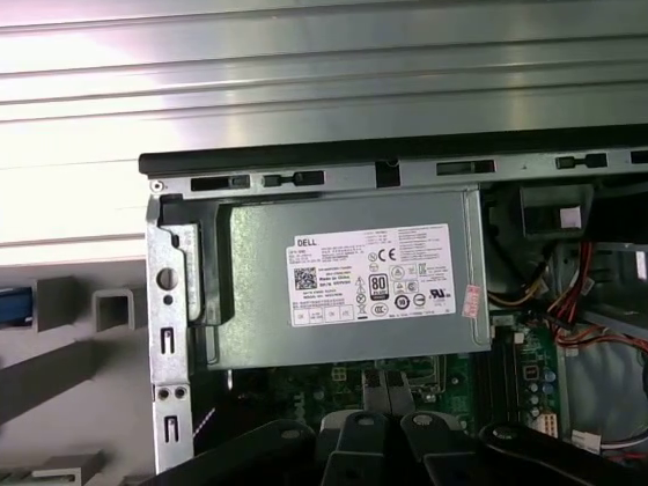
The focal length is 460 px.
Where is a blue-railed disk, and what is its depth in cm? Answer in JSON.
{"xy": [7, 304], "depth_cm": 30.7}
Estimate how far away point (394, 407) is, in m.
0.130
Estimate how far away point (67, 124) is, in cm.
37.7
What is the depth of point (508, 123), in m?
0.383
